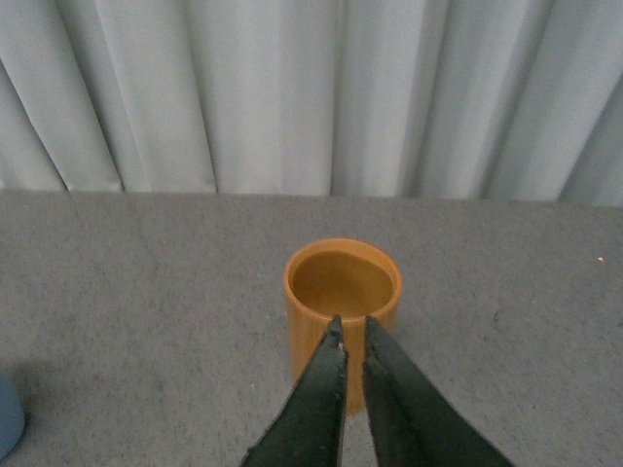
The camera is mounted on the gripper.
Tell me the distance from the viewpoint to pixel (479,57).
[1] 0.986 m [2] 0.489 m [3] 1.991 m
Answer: [2] 0.489 m
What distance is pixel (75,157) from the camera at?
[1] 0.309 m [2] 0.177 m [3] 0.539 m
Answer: [3] 0.539 m
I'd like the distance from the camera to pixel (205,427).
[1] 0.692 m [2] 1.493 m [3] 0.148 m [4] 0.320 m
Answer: [4] 0.320 m
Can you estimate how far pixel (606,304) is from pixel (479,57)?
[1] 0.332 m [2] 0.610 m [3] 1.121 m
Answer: [1] 0.332 m
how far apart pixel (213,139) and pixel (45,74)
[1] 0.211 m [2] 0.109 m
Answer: [1] 0.211 m
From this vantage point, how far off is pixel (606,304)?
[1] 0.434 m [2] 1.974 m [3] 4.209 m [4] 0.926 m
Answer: [1] 0.434 m
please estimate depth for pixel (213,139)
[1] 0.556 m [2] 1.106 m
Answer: [1] 0.556 m
